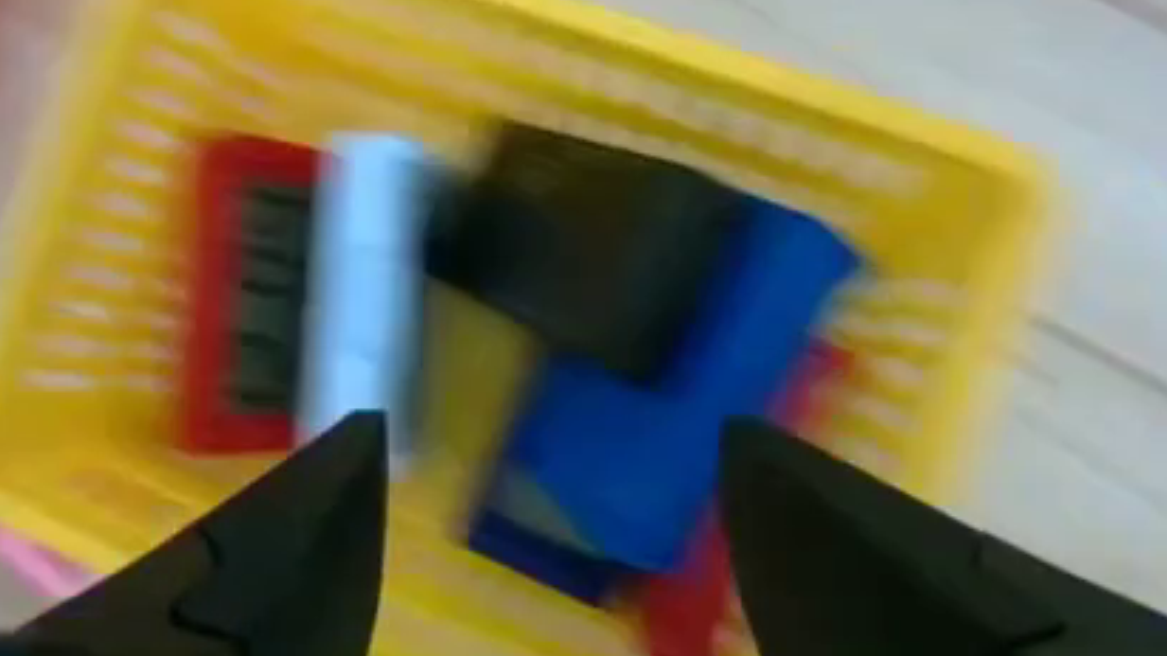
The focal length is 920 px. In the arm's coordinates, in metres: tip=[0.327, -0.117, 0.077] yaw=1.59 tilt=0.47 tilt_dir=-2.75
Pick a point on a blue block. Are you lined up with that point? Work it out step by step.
Blue block: pixel (617, 441)
Where the gripper would land: (585, 426)
Gap right in the picture ≈ 0.005 m
Gap up in the picture ≈ -0.002 m
Picture right, in the arm's axes = (cos(yaw), sin(yaw)) = (cos(1.59), sin(1.59)) = (-0.019, 1.000)
Picture up, in the arm's axes = (-sin(yaw), cos(yaw)) = (-1.000, -0.019)
Move = gap right · picture right + gap up · picture up = 0.005 · (-0.019, 1.000) + (-0.002) · (-1.000, -0.019) = (0.002, 0.005) m
Target = tip + move = (0.327, -0.117) + (0.002, 0.005) = (0.329, -0.112) m
Distance to move = √(0.002² + 0.005²) = 0.005 m
Lined up (within 0.02 m)? 0.005 < 0.02, so yes
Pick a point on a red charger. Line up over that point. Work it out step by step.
Red charger: pixel (256, 174)
Where the gripper would land: (585, 426)
Gap right in the picture ≈ -0.061 m
Gap up in the picture ≈ 0.046 m
Picture right, in the arm's axes = (cos(yaw), sin(yaw)) = (cos(1.59), sin(1.59)) = (-0.019, 1.000)
Picture up, in the arm's axes = (-sin(yaw), cos(yaw)) = (-1.000, -0.019)
Move = gap right · picture right + gap up · picture up = -0.061 · (-0.019, 1.000) + 0.046 · (-1.000, -0.019) = (-0.045, -0.062) m
Target = tip + move = (0.327, -0.117) + (-0.045, -0.062) = (0.282, -0.179) m
Distance to move = √((-0.045)² + (-0.062)²) = 0.077 m
Lined up before moving (within 0.02 m)? 0.077 ≥ 0.02, so no
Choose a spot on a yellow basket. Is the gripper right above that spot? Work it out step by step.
Yellow basket: pixel (288, 29)
Where the gripper would land: (585, 426)
Gap right in the picture ≈ -0.060 m
Gap up in the picture ≈ 0.079 m
Picture right, in the arm's axes = (cos(yaw), sin(yaw)) = (cos(1.59), sin(1.59)) = (-0.019, 1.000)
Picture up, in the arm's axes = (-sin(yaw), cos(yaw)) = (-1.000, -0.019)
Move = gap right · picture right + gap up · picture up = -0.060 · (-0.019, 1.000) + 0.079 · (-1.000, -0.019) = (-0.078, -0.062) m
Target = tip + move = (0.327, -0.117) + (-0.078, -0.062) = (0.249, -0.179) m
Distance to move = √((-0.078)² + (-0.062)²) = 0.100 m
Lined up (within 0.02 m)? 0.100 ≥ 0.02, so no
